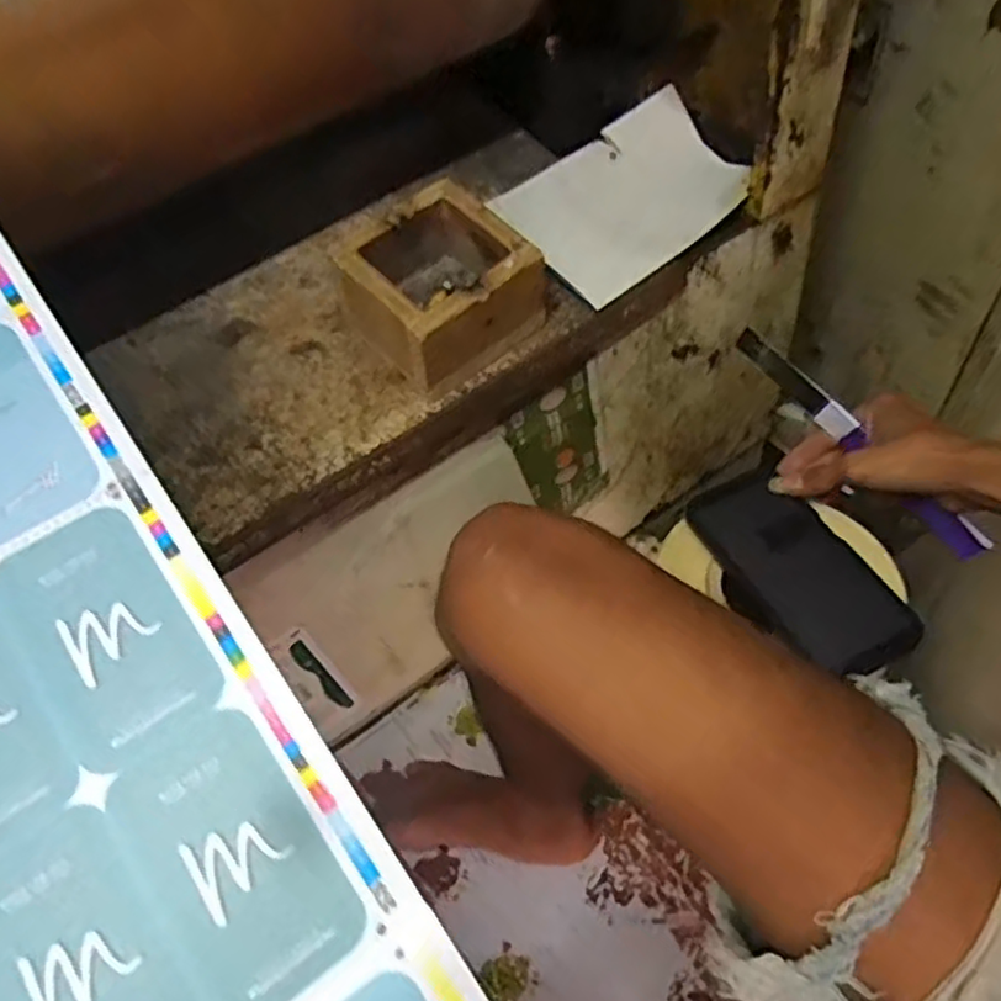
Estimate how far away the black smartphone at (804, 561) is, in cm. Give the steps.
Edge pixels: (707, 491), (881, 668)
True size across the view ≈ 17.7 cm
Apparent size = √((881 - 707)² + (668 - 491)²) = 248 px
Focal length ≈ 780 px
Distance = focal length × true size / apparent size = 780 × 17.7 / 248 = 55.7 cm
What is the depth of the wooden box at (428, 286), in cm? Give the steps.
Edge pixels: (364, 338), (515, 230)
True size across the view ≈ 14.6 cm
Apparent size = √((515 - 364)² + (338 - 230)²) = 186 px
Distance = focal length × true size / apparent size = 780 × 14.6 / 186 = 61.2 cm
